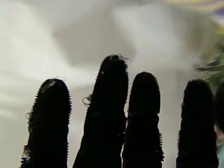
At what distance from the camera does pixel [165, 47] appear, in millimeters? Somewhere near 804 mm.
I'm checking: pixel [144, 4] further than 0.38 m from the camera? Yes
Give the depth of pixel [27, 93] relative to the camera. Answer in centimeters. Around 65.7 cm.
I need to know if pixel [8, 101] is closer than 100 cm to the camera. Yes
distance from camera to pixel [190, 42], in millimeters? Roughly 836 mm.
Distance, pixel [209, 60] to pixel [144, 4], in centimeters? Looks like 43.9 cm.
